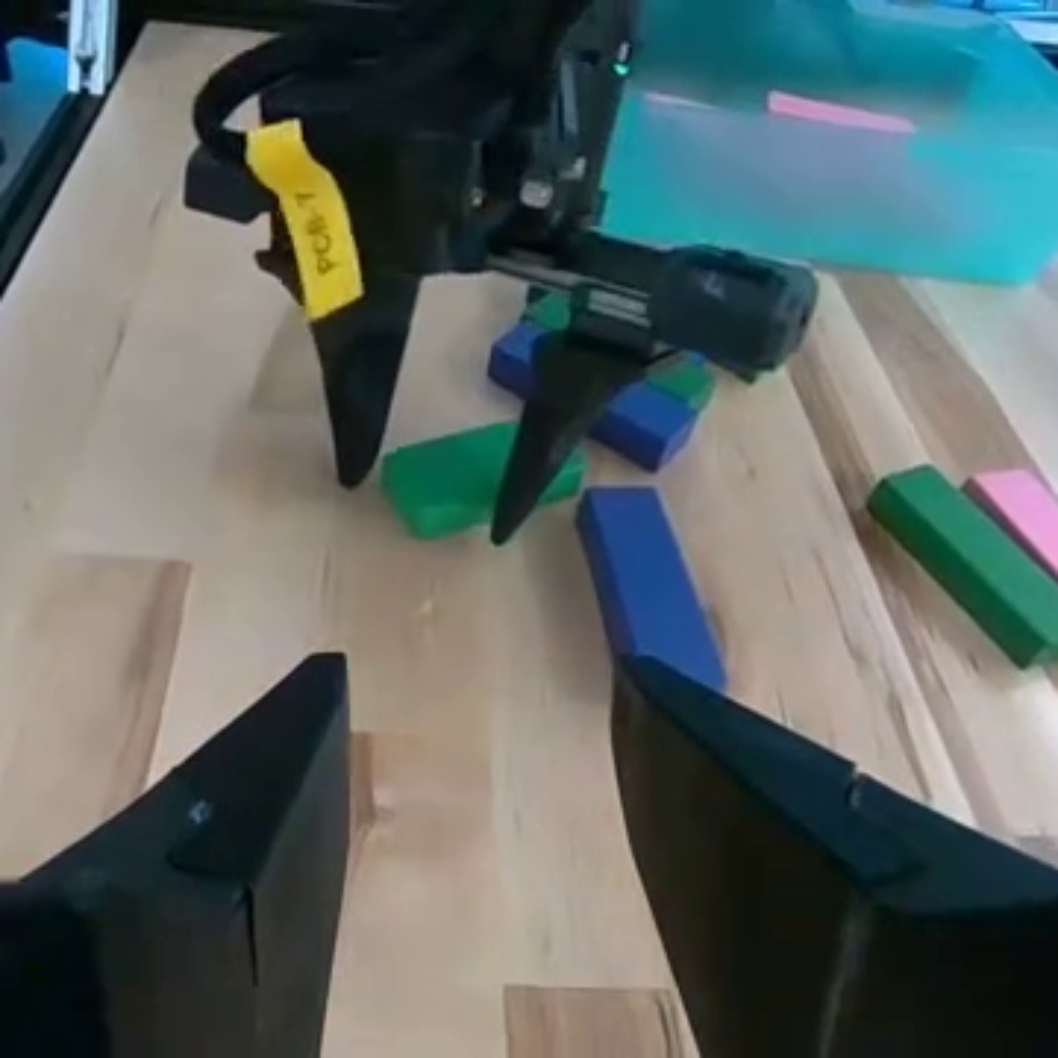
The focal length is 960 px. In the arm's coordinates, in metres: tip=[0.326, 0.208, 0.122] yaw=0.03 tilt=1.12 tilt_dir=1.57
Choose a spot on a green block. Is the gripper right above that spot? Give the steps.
Green block: pixel (1033, 618)
Where the gripper would land: (422, 1043)
Error right in the picture ~ 0.188 m
Error up in the picture ~ 0.120 m
Picture right, in the arm's axes = (cos(yaw), sin(yaw)) = (cos(0.03), sin(0.03)) = (1.000, 0.030)
Picture up, in the arm's axes = (-sin(yaw), cos(yaw)) = (-0.030, 1.000)
Move = error right * picture right + error up * picture up = 0.188 * (1.000, 0.030) + 0.120 * (-0.030, 1.000) = (0.184, 0.126) m
Target = tip + move = (0.326, 0.208) + (0.184, 0.126) = (0.510, 0.334) m
Length of the move = sqrt(0.184**2 + 0.126**2) = 0.223 m
Lined up (within 0.02 m)? 0.223 >= 0.02, so no
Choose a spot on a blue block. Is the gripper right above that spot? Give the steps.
Blue block: pixel (642, 574)
Where the gripper would land: (422, 1043)
Error right in the picture ~ 0.066 m
Error up in the picture ~ 0.128 m
Picture right, in the arm's axes = (cos(yaw), sin(yaw)) = (cos(0.03), sin(0.03)) = (1.000, 0.030)
Picture up, in the arm's axes = (-sin(yaw), cos(yaw)) = (-0.030, 1.000)
Move = error right * picture right + error up * picture up = 0.066 * (1.000, 0.030) + 0.128 * (-0.030, 1.000) = (0.062, 0.130) m
Target = tip + move = (0.326, 0.208) + (0.062, 0.130) = (0.388, 0.338) m
Length of the move = sqrt(0.062**2 + 0.130**2) = 0.144 m
Lined up (within 0.02 m)? 0.144 >= 0.02, so no
